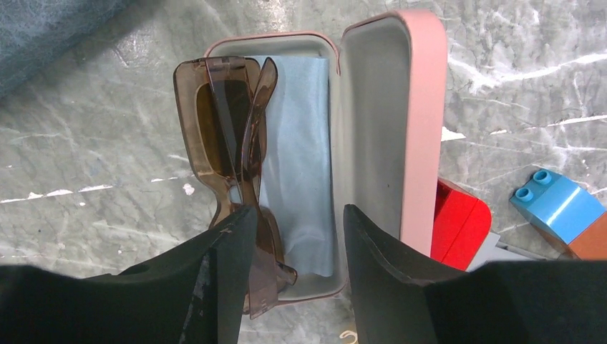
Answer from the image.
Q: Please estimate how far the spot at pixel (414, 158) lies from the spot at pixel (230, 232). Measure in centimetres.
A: 6.8 centimetres
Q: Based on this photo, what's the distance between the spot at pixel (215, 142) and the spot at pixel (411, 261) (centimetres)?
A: 11.0 centimetres
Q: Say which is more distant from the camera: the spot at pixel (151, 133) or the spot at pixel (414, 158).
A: the spot at pixel (151, 133)
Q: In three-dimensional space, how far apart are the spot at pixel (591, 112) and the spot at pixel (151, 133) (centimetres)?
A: 28.2 centimetres
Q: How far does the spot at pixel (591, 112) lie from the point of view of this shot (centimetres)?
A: 20.8 centimetres
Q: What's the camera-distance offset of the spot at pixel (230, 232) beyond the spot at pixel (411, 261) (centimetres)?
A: 2.7 centimetres
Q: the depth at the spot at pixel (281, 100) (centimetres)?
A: 16.9 centimetres
